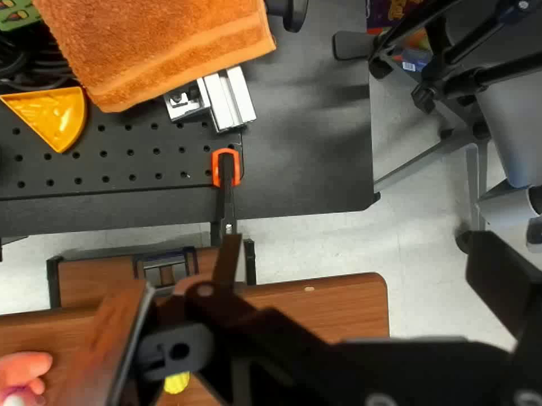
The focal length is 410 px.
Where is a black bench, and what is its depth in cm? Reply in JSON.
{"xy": [306, 168], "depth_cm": 47.5}
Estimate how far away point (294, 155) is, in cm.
47.1
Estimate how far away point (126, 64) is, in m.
0.358
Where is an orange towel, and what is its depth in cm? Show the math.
Location: (165, 51)
Endpoints: (63, 56), (260, 56)
Span in pixels = 260 − 63 = 197 px
Real span ≈ 17.1 cm
Depth = focal length × real span / span in pixels = 410 × 17.1 / 197 = 35.6 cm
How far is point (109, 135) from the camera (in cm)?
42.6
